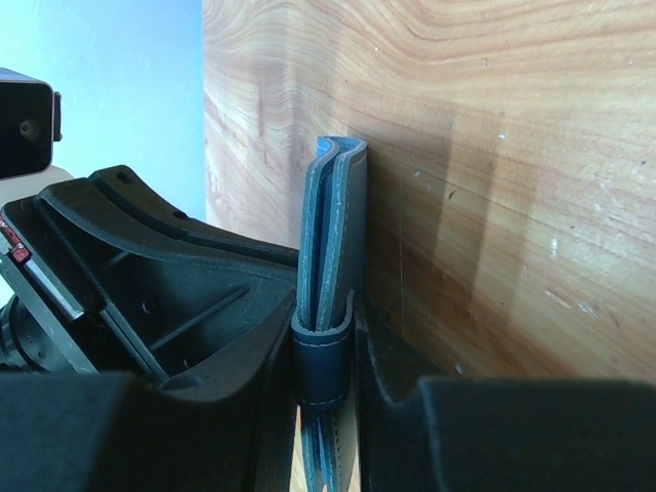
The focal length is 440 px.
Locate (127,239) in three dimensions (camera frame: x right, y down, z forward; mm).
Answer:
(-78, -3, 176)

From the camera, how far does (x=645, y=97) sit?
0.07 m

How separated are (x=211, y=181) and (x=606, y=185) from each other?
53.2cm

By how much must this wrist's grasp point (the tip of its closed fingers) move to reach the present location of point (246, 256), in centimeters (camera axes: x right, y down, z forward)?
(-3.4, -1.4, 3.4)

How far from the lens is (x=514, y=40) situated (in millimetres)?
92

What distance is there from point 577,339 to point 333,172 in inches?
2.75

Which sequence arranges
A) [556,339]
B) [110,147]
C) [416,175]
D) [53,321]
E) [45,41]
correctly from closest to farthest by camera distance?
[556,339]
[416,175]
[53,321]
[45,41]
[110,147]

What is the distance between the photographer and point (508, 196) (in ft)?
0.32

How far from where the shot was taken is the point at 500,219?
9.9cm

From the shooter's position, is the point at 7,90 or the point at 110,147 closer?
the point at 7,90

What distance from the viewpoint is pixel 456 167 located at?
0.369ft

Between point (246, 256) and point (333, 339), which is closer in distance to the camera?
point (333, 339)

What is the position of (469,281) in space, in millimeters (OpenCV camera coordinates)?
(36, 9, 111)

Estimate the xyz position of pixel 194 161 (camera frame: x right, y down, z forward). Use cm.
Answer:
(-19.0, -12.1, 63.7)

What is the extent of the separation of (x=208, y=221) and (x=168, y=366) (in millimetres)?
454

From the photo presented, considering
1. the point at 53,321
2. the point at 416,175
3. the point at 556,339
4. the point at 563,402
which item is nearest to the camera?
the point at 563,402

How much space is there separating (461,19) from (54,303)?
0.18 m

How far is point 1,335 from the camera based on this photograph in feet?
0.69

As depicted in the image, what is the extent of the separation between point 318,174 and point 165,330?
112 millimetres

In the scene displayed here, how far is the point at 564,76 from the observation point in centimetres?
8.1

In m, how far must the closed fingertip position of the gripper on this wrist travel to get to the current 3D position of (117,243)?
0.09

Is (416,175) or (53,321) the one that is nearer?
(416,175)

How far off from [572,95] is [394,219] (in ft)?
0.24

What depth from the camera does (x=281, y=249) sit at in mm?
189

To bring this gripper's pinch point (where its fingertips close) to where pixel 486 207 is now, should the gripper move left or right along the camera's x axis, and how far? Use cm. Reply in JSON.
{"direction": "right", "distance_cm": 3.7}

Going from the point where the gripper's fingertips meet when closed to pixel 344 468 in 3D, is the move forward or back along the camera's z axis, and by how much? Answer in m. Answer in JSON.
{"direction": "back", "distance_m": 0.018}

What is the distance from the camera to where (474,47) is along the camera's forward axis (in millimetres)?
103
